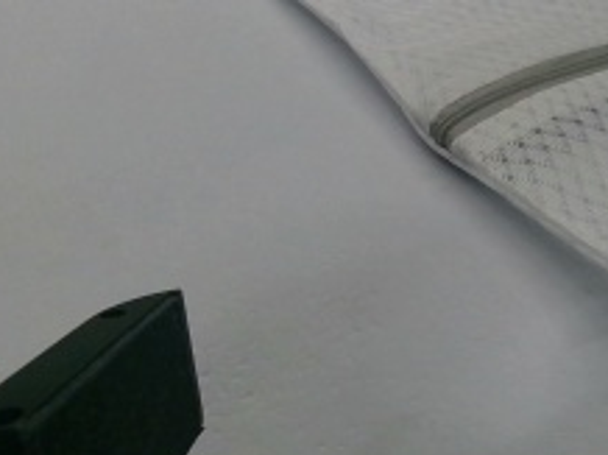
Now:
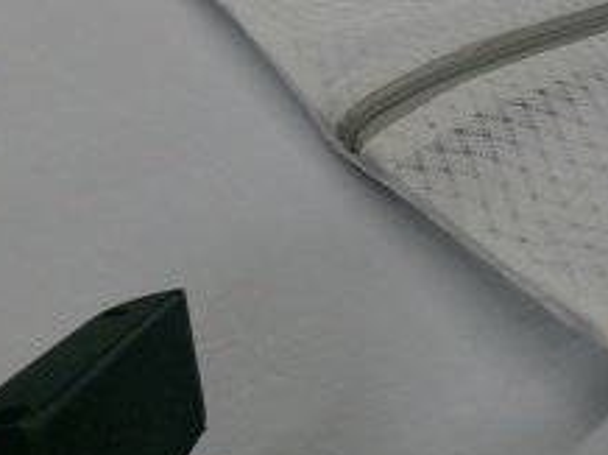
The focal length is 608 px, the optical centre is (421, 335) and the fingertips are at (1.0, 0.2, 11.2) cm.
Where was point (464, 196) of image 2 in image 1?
[542, 184]
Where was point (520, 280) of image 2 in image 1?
[591, 252]
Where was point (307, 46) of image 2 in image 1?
[403, 57]
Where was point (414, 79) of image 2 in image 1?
[497, 87]
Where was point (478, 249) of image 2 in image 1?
[554, 227]
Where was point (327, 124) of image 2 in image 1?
[420, 122]
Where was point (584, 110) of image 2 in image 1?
out of view
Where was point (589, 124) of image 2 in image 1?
out of view
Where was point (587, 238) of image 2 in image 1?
out of view
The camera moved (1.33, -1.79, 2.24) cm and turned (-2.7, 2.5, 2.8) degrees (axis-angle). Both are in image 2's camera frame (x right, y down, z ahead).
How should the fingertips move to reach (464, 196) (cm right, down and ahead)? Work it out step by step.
Match in image 1: (542, 184)
Lens distortion: small
Corrected for the turn = (542, 184) rotated by (2.7, -2.5, -2.8) degrees = (508, 149)
Shift in y = 149 - 196 = -47 px
Pixels from centre = 149 - 335 = -186 px
Depth = (focal length * move down - pixels from centre * move ahead) / shift = (608 * (-1.79) - (-186) * 2.24) / (-47) = (-1088.32 - (-416.64)) / (-47) = -671.68 / (-47) = 14.3 cm
Right of the camera = (x - centre x) * depth / focal length = (464 - 421) * 14.3 / 608 = 1.0 cm
Down from the camera = (y - centre y) * depth / focal length = (196 - 335) * 14.3 / 608 = -3.3 cm
Offset = (right, down, depth) - fingertips = (1.0, -3.3, 14.3) - (1.0, 0.2, 11.2) = (0.0, -3.5, 3.1) cm
Would the fingertips close on that exact spot? no
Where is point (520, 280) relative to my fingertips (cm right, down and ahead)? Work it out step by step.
Match in image 1: (591, 252)
Lens distortion: small
Corrected for the turn = (591, 252) rotated by (2.7, -2.5, -2.8) degrees = (559, 216)
Shift in y = 216 - 280 = -64 px
Pixels from centre = 216 - 335 = -119 px
Depth = (focal length * move down - pixels from centre * move ahead) / shift = (608 * (-1.79) - (-119) * 2.24) / (-64) = (-1088.32 - (-266.56)) / (-64) = -821.76 / (-64) = 12.8 cm
Right of the camera = (x - centre x) * depth / focal length = (520 - 421) * 12.8 / 608 = 2.1 cm
Down from the camera = (y - centre y) * depth / focal length = (280 - 335) * 12.8 / 608 = -1.2 cm
Offset = (right, down, depth) - fingertips = (2.1, -1.2, 12.8) - (1.0, 0.2, 11.2) = (1.1, -1.4, 1.6) cm
Would the fingertips close on that exact spot? no
